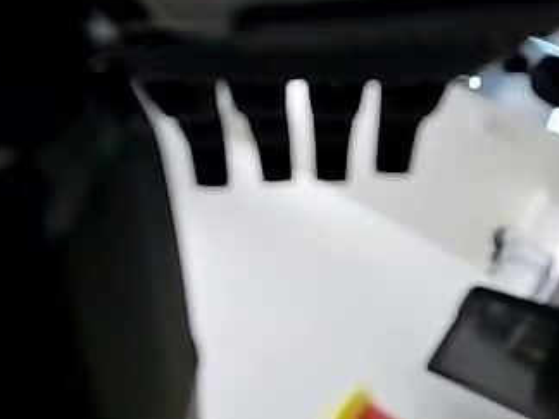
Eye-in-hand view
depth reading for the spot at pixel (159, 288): 7.8 cm.
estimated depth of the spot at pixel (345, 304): 155.2 cm.
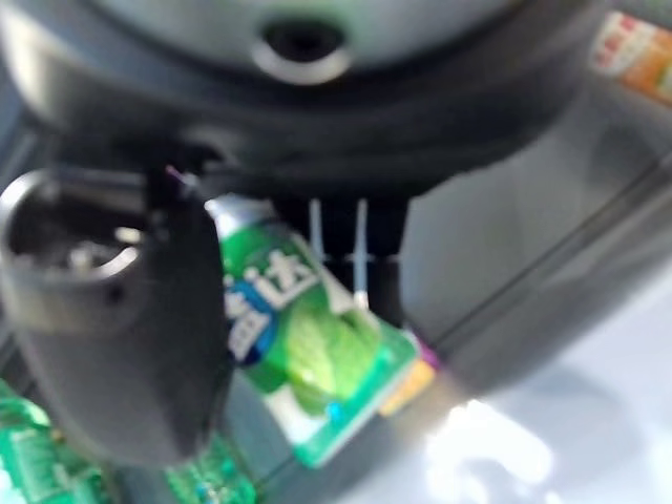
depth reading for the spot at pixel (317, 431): 8.1 cm.
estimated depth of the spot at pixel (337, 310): 8.9 cm.
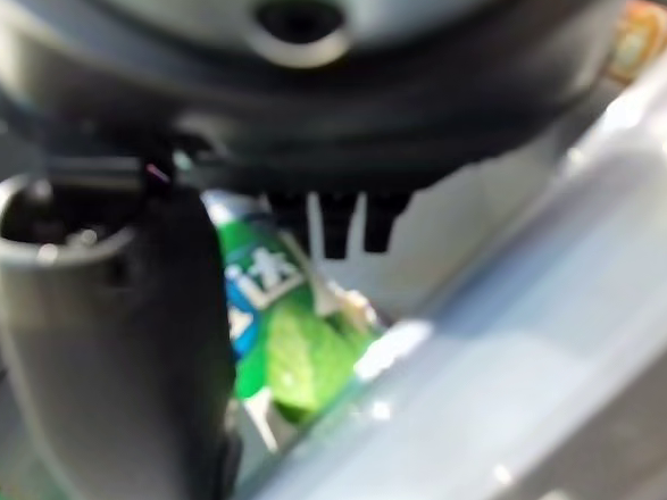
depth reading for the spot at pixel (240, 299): 9.0 cm.
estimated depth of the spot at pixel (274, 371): 9.0 cm.
